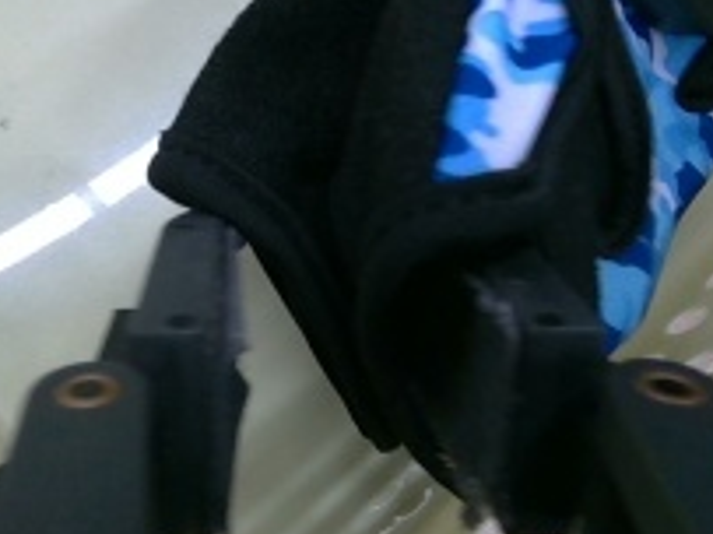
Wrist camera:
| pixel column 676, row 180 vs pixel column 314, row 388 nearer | Pixel column 676, row 180 |
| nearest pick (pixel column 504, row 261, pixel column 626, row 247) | Pixel column 504, row 261 |
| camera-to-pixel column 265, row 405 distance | 159 mm |
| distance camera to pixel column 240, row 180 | 97 mm |
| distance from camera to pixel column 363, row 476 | 162 mm |
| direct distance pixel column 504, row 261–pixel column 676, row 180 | 66 mm |
